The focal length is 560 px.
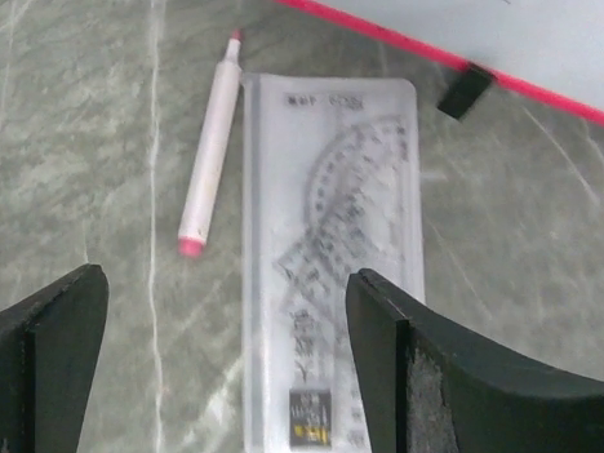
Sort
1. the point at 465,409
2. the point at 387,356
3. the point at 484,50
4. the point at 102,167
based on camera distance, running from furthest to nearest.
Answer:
1. the point at 102,167
2. the point at 484,50
3. the point at 387,356
4. the point at 465,409

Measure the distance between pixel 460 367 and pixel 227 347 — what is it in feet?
0.608

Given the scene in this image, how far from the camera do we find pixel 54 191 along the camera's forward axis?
0.842ft

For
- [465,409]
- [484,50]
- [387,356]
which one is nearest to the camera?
[465,409]

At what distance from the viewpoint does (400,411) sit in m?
0.101

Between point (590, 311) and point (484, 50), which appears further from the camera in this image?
point (590, 311)

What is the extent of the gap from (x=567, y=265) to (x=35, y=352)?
243 millimetres

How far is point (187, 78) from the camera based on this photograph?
0.886 ft

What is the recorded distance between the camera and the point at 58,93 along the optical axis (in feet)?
0.865

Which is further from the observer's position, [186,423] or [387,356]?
[186,423]

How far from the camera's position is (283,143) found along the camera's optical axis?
0.867ft

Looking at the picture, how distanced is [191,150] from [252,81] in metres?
0.044

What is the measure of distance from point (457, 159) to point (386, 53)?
0.205 ft

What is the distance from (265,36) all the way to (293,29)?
0.015m

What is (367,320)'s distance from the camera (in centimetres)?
12.6

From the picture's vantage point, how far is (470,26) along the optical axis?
23.2cm

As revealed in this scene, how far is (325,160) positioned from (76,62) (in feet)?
0.435

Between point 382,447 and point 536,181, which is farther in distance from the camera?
point 536,181

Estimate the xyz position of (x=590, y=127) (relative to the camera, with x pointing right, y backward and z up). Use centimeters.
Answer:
(13.8, -28.2, 4.8)

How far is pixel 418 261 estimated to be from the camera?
0.263 meters

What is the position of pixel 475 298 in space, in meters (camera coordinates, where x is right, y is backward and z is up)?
(0.079, -0.266, -0.033)

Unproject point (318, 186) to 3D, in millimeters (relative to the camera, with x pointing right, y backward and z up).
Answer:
(7, -264, 19)

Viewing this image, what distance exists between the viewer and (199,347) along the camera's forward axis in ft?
0.828
